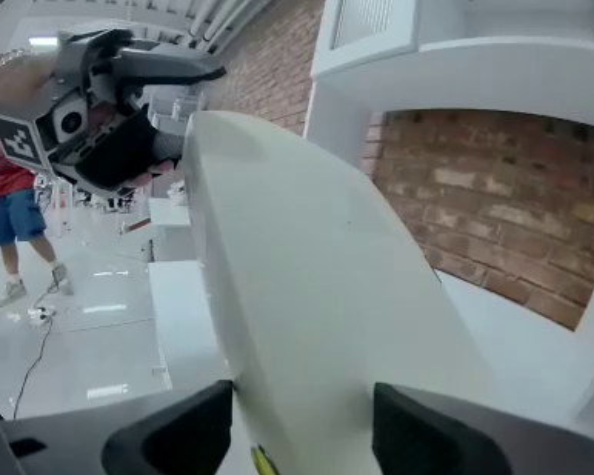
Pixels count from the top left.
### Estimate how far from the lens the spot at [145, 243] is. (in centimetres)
179

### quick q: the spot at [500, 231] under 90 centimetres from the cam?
Yes

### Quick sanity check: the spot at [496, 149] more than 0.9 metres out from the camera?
No

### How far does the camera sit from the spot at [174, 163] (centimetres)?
20

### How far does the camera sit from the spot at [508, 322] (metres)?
0.36

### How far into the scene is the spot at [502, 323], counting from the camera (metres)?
0.37

